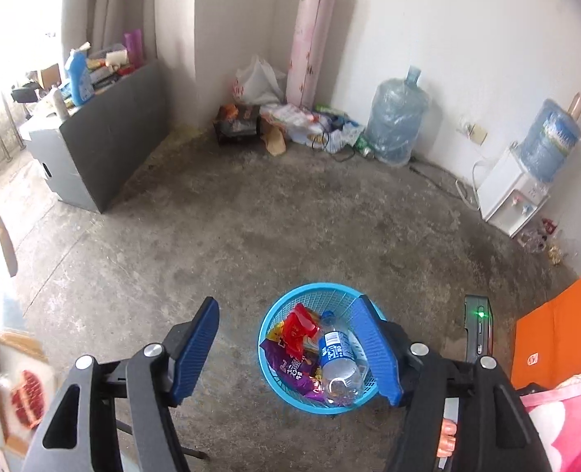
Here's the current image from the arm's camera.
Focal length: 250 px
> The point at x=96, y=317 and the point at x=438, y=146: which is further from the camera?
point at x=438, y=146
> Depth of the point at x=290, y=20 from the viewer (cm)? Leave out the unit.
102.3
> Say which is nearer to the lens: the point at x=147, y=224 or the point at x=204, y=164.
point at x=147, y=224
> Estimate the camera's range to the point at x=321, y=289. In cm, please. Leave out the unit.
49.2
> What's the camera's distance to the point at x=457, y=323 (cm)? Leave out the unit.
69.5
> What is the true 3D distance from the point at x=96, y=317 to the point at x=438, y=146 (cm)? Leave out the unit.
171.3
